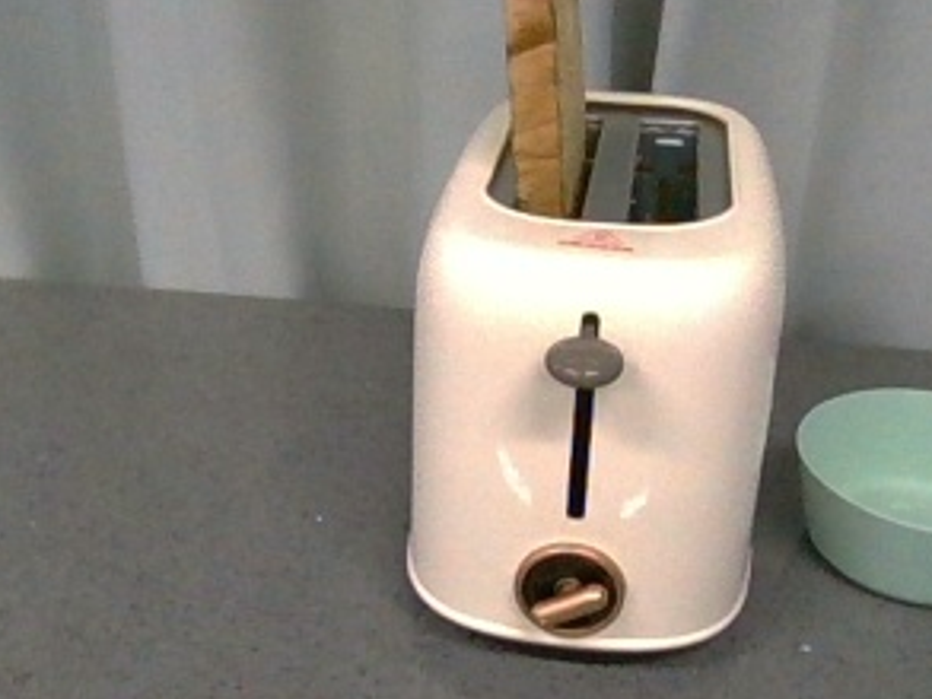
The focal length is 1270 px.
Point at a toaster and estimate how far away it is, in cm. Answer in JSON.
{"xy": [599, 347], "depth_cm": 38.9}
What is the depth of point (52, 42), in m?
0.722
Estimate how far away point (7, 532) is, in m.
0.550
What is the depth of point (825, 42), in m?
0.662
